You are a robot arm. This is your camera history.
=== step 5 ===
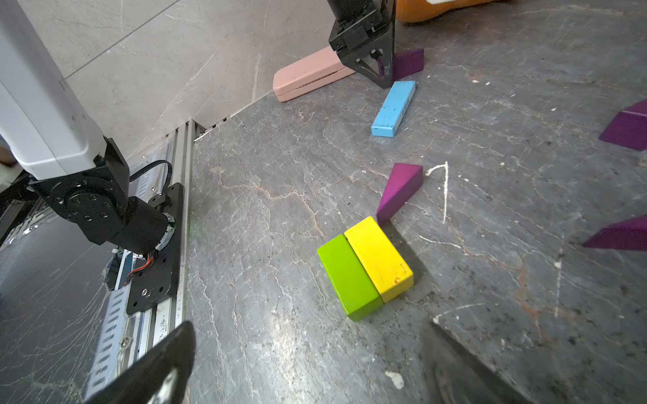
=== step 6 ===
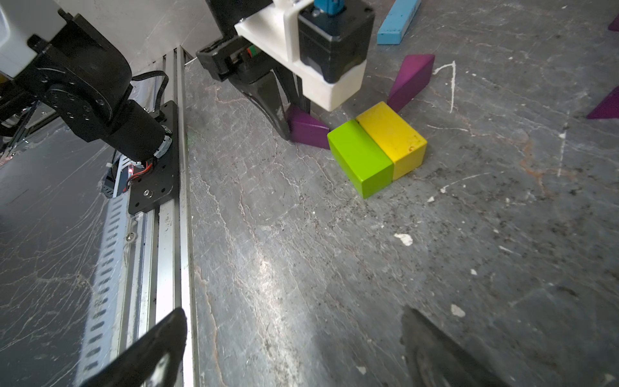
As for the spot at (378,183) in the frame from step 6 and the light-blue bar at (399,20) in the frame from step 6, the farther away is the light-blue bar at (399,20) in the frame from step 6.
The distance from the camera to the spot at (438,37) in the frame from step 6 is 10.0in.
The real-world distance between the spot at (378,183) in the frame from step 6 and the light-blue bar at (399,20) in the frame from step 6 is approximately 8.6in.
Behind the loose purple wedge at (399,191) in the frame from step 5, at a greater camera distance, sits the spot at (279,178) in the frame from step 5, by 4.4in.
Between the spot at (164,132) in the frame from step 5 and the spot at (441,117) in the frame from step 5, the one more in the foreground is the spot at (441,117) in the frame from step 5.
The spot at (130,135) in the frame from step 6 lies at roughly 10.7in from the camera.
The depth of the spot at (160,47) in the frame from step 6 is 19.8in.
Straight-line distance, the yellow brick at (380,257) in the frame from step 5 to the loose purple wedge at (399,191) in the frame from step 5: 2.5in.
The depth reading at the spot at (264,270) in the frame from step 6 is 7.6in.
